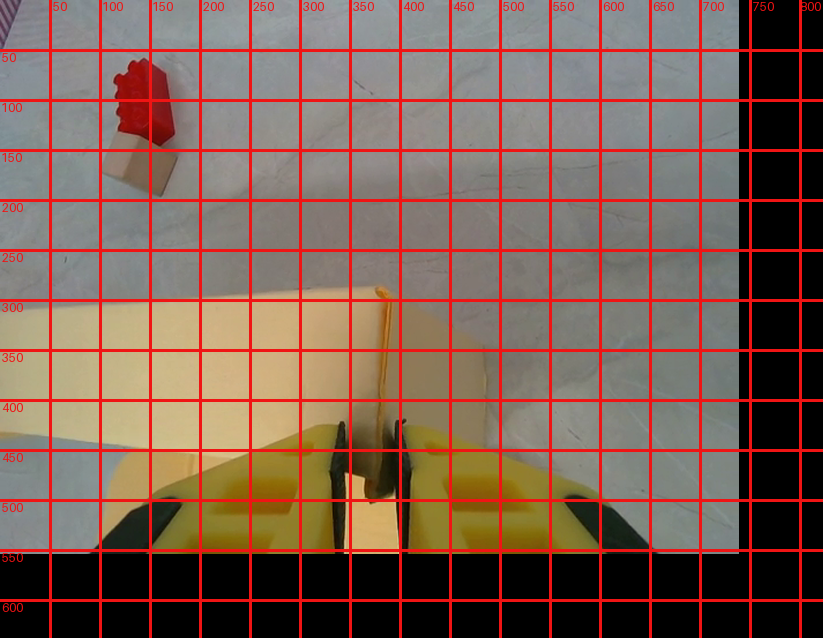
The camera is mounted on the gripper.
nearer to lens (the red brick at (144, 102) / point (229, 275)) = point (229, 275)
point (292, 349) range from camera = 10 centimeters
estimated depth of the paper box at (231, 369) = 11 centimeters
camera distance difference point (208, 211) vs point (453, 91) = 6 centimeters
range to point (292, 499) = 7 centimeters
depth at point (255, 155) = 27 centimeters
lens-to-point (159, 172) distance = 30 centimeters
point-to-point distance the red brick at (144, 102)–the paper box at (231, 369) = 28 centimeters
